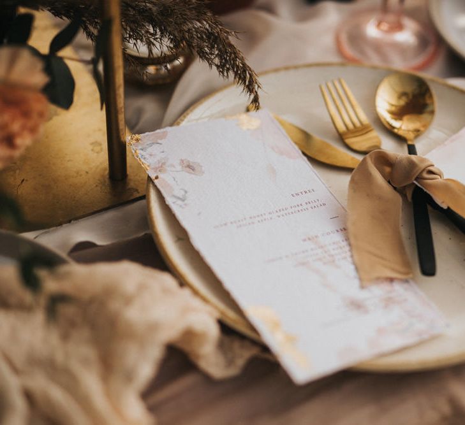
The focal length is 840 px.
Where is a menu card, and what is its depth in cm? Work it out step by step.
Position in the image: (280, 243)
Endpoints: (173, 129), (380, 353)
Size in pixels = sqrt((380 - 173)^2 + (353 - 129)^2) = 305 px
Physical size: about 19.9 cm
Distance from the camera = focal length * physical size / size in pixels = 840 * 19.9 / 305 = 54.8 cm
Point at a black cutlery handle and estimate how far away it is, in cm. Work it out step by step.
Position in the image: (423, 233)
Endpoints: (409, 145), (429, 275)
Size in pixels = sqrt((429 - 409)^2 + (275 - 145)^2) = 132 px
Physical size: about 8.9 cm
Distance from the camera = focal length * physical size / size in pixels = 840 * 8.9 / 132 = 56.6 cm
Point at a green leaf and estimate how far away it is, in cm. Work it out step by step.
Position in the image: (59, 82)
Endpoints: (53, 55), (64, 108)
Size in pixels = sqrt((64 - 53)^2 + (108 - 55)^2) = 54 px
Physical size: about 3.5 cm
Distance from the camera = focal length * physical size / size in pixels = 840 * 3.5 / 54 = 54.4 cm
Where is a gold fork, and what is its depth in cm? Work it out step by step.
Position in the image: (349, 117)
Endpoints: (327, 81), (370, 151)
Size in pixels = sqrt((370 - 327)^2 + (151 - 81)^2) = 82 px
Physical size: about 6.4 cm
Distance from the camera = focal length * physical size / size in pixels = 840 * 6.4 / 82 = 65.6 cm
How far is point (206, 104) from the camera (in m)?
0.667
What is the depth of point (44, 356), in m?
0.478
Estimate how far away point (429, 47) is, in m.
0.837
